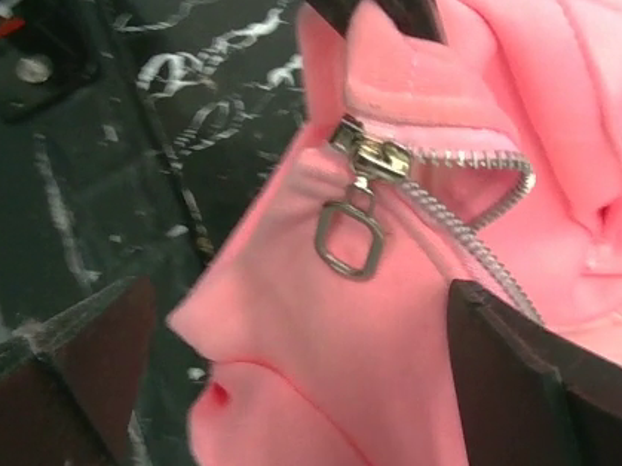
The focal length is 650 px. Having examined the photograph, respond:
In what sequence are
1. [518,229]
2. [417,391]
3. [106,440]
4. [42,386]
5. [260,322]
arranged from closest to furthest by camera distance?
1. [42,386]
2. [106,440]
3. [417,391]
4. [260,322]
5. [518,229]

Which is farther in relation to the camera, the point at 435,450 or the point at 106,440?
the point at 435,450

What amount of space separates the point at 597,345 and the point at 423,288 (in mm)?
148

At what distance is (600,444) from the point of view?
68mm

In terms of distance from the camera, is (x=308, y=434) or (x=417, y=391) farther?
(x=308, y=434)

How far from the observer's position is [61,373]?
0.328 feet

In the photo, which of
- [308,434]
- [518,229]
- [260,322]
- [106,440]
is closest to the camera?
[106,440]

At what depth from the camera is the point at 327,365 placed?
0.176 meters

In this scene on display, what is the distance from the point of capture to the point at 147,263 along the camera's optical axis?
0.354 meters

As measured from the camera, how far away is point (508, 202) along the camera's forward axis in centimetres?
15.8

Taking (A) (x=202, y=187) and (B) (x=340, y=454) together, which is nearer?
(B) (x=340, y=454)

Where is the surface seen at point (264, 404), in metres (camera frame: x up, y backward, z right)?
(-0.050, -0.189, -0.013)

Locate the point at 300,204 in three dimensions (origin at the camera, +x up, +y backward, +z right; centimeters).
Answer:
(0.7, -15.7, -0.2)

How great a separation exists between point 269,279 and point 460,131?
0.083 meters

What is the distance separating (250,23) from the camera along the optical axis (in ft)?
1.218

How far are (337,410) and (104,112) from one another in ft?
0.895

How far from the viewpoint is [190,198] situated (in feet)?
1.165

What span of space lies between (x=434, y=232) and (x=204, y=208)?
0.734 feet

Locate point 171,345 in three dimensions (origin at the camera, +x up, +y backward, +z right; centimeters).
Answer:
(-5.8, -33.9, -7.2)

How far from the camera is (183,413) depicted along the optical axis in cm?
32.9

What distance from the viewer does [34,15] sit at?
0.410 meters

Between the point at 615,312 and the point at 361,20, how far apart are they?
198mm

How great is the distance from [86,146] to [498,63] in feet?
0.915
